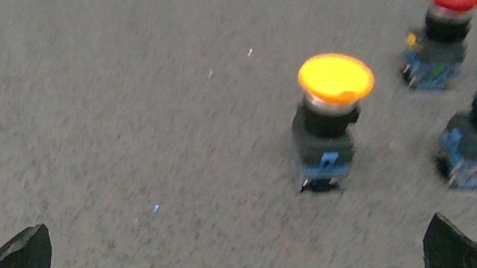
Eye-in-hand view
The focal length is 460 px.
Input: Before the grasp: does the yellow cap fit within a 5 centimetres grip aperture?
Output: Yes.
